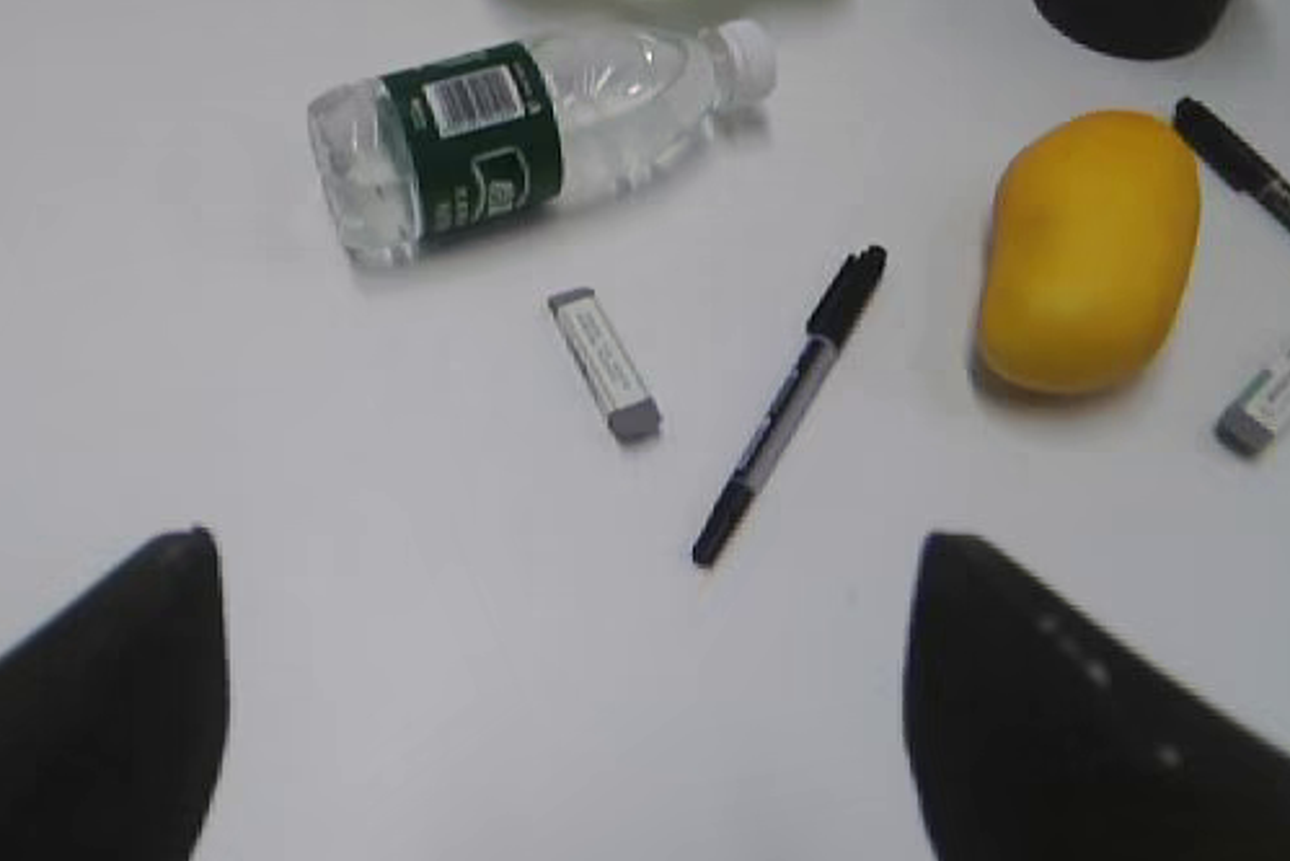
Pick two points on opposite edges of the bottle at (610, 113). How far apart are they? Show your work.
Physical size ≈ 17.3 cm
Edge pixels: (325, 185), (774, 72)
Size in pixels = sqrt((774 - 325)^2 + (185 - 72)^2) = 463 px
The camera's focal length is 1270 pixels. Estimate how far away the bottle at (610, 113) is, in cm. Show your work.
Depth = focal length * physical size / size in pixels = 1270 * 17.3 / 463 = 47.5 cm
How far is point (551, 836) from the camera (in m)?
0.342
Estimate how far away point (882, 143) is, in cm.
50.1
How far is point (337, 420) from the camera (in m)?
0.420
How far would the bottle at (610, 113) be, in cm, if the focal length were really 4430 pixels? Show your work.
Depth = focal length * physical size / size in pixels = 4430 * 17.3 / 463 = 165.5 cm
